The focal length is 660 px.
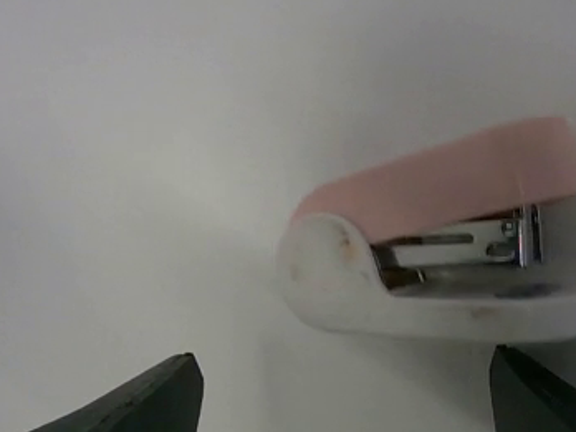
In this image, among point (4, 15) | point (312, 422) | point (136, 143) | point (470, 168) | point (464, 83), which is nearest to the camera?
point (470, 168)

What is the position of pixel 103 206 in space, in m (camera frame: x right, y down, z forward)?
(-0.060, -0.003, 0.225)

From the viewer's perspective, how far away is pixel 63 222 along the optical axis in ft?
0.79

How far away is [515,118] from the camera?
0.444 feet

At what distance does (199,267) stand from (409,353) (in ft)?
0.24

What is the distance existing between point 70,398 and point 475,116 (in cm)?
18.5

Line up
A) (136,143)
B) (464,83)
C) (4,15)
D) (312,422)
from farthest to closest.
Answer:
(4,15) → (136,143) → (312,422) → (464,83)

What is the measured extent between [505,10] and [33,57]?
0.17m

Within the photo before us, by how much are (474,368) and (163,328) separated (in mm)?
106

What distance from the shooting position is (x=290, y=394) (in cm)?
18.0

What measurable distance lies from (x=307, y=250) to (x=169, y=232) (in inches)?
3.00

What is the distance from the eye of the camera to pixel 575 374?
5.11 inches

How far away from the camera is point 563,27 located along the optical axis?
128 mm

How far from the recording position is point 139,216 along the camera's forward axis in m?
0.21

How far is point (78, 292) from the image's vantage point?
23.8cm

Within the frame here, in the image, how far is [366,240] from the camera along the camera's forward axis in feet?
0.44

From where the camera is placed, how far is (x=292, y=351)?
0.586ft

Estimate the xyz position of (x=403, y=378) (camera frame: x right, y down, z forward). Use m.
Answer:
(0.028, 0.040, 0.157)

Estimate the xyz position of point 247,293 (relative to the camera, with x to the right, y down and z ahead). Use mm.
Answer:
(-11, 22, 188)

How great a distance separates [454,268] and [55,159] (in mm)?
161

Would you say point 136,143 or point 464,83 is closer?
point 464,83

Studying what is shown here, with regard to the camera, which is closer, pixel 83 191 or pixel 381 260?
pixel 381 260

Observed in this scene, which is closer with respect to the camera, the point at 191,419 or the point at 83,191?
the point at 191,419
